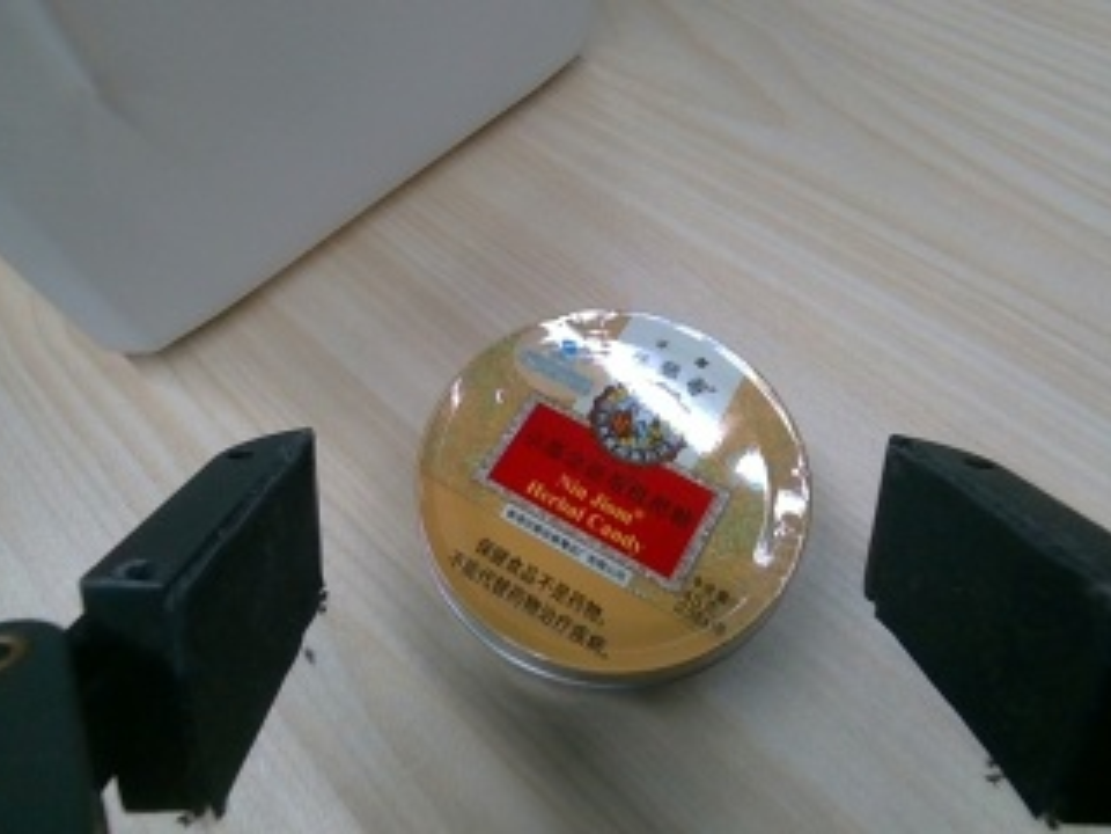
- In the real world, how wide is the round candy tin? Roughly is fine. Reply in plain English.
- Best guess: 7 cm.
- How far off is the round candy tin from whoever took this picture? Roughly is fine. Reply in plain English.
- Maybe 13 cm.
